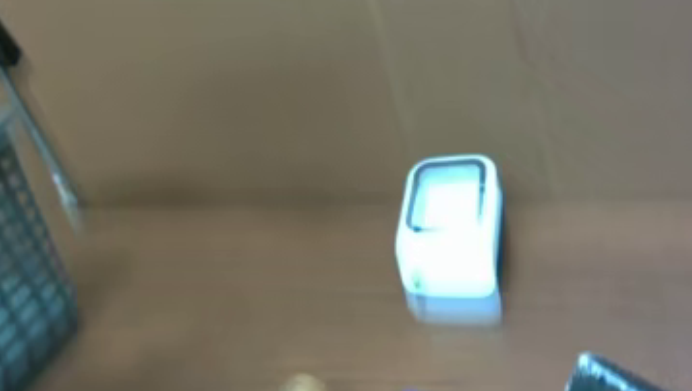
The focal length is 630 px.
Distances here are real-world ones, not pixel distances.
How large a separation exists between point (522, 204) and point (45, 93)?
0.744m

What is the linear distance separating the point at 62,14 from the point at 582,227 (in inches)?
28.47

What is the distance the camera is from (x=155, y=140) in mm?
917

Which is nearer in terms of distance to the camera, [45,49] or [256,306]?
[256,306]

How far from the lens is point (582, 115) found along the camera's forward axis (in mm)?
644

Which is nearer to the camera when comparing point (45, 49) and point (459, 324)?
point (459, 324)

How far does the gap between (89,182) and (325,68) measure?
0.542 meters

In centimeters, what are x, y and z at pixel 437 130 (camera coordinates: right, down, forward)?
(9.9, -7.3, 71.6)

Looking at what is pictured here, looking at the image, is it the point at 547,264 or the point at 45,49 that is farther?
the point at 45,49

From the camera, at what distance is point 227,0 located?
72.4 centimetres

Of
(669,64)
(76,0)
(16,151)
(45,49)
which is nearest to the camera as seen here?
(669,64)

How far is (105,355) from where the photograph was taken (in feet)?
2.291

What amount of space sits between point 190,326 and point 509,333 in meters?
0.342

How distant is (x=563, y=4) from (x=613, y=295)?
0.259 m

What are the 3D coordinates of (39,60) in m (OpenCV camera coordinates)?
(-0.482, -0.211, 0.921)

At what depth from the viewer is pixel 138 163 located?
962mm

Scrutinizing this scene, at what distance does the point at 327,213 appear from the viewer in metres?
0.821

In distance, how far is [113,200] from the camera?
3.431 ft

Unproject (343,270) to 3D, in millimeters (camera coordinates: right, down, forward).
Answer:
(-6, 82, 711)

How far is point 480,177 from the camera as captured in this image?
0.628m

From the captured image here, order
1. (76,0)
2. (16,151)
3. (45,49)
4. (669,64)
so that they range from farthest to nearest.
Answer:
(45,49), (76,0), (16,151), (669,64)

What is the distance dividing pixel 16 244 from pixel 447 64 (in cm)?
51.2

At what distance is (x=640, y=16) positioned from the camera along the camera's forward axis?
1.878 feet
